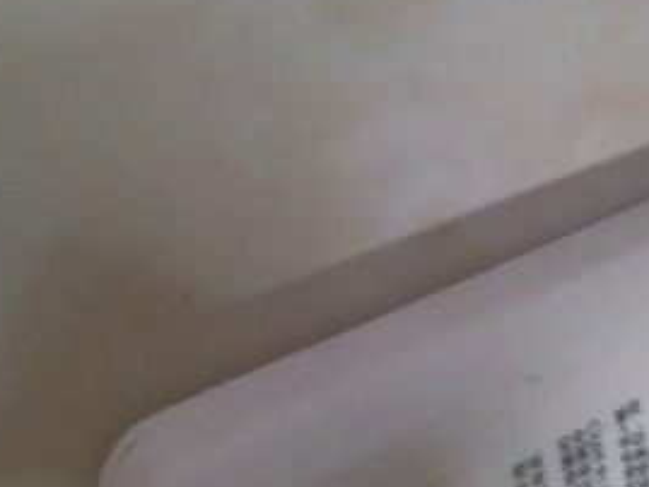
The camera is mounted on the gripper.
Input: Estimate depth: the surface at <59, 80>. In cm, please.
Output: 9.0
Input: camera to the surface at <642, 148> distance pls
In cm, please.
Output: 12.3
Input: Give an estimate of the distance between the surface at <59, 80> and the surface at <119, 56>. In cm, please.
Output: 0.6
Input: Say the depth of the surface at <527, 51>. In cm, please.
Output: 11.3
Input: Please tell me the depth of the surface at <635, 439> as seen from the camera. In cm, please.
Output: 10.4
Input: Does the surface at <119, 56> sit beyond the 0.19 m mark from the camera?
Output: no
